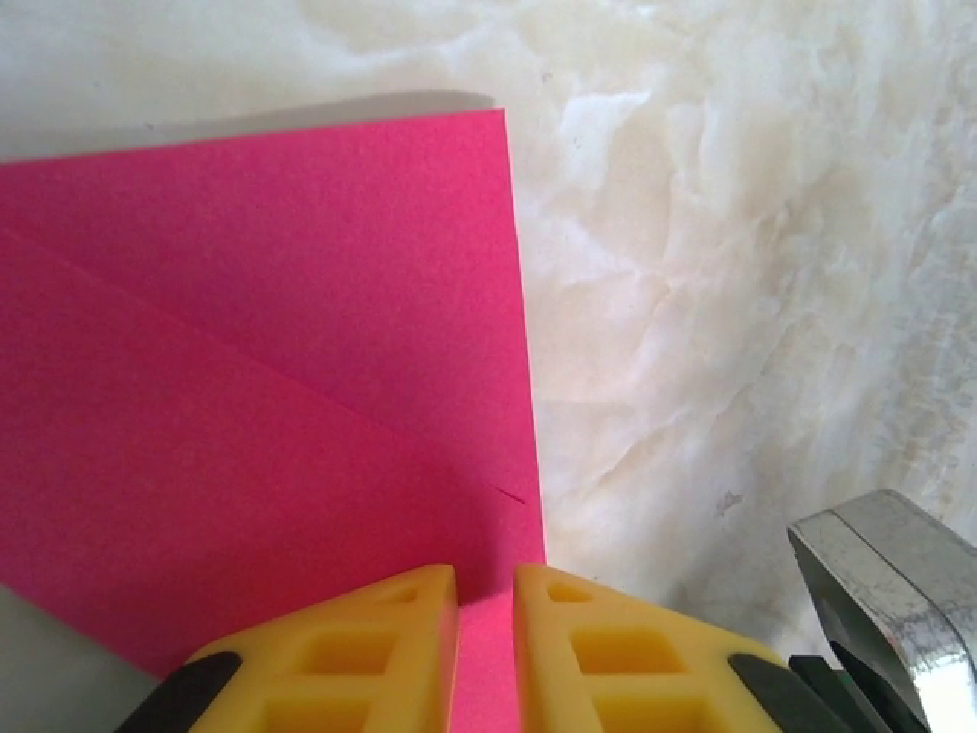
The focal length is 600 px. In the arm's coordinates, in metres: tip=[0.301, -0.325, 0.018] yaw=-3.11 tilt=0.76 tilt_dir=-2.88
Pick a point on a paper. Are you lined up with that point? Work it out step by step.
Paper: at (266, 408)
Spot straight below the gripper: (481, 589)
Offset right in the picture ~ -0.030 m
Offset up in the picture ~ 0.037 m
Picture right, in the arm's axes = (cos(yaw), sin(yaw)) = (cos(-3.11), sin(-3.11)) = (-1.000, -0.032)
Picture up, in the arm's axes = (-sin(yaw), cos(yaw)) = (0.032, -1.000)
Move = offset right * picture right + offset up * picture up = -0.030 * (-1.000, -0.032) + 0.037 * (0.032, -1.000) = (0.031, -0.036) m
New position = tip + move = (0.301, -0.325) + (0.031, -0.036) = (0.332, -0.361) m
Distance to move = sqrt(0.031**2 + (-0.036)**2) = 0.048 m
Lined up (within 0.02 m)? 0.048 >= 0.02, so no
